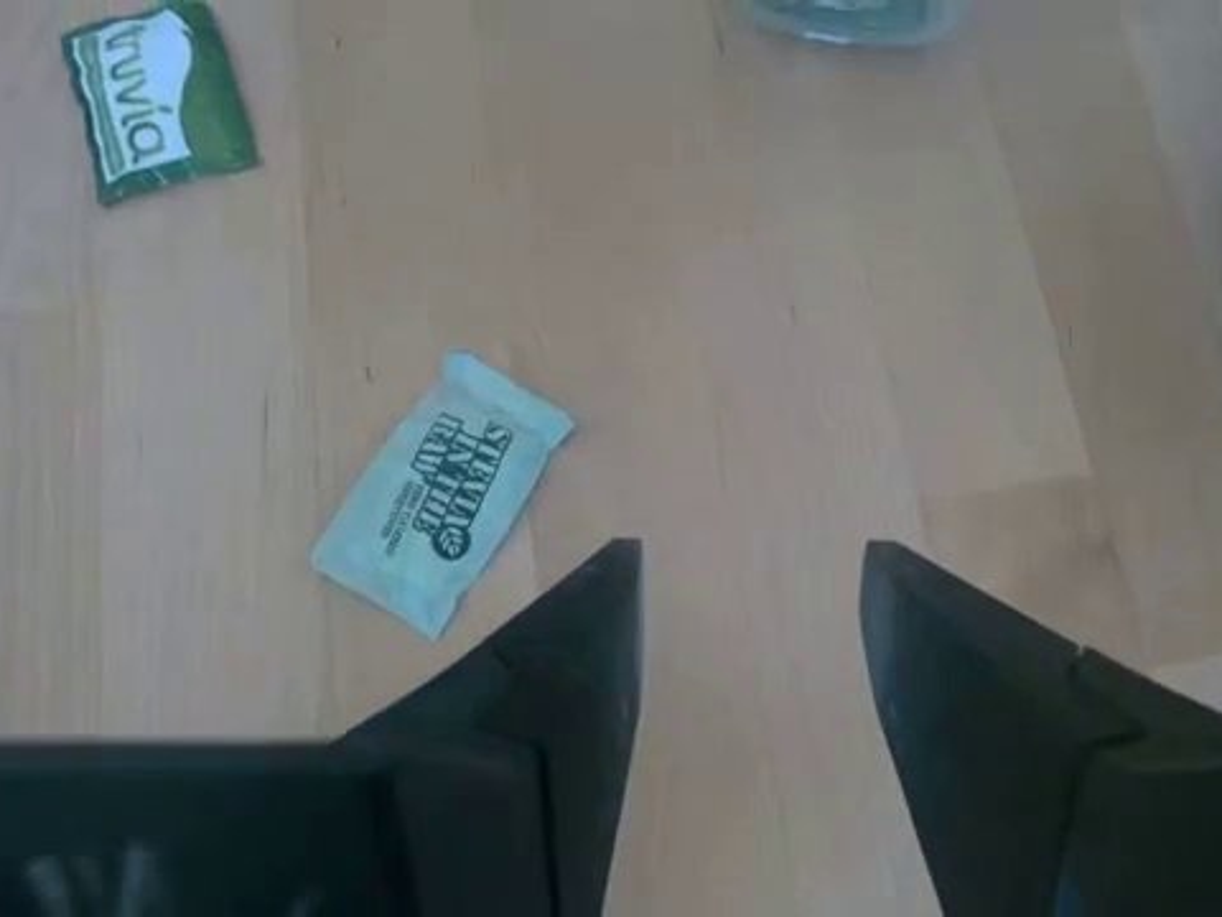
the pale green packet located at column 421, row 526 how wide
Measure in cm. 3.4
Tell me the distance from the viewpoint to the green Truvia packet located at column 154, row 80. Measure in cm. 20.7
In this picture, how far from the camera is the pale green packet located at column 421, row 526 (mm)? 185
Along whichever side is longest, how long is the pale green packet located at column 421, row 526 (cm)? 5.7
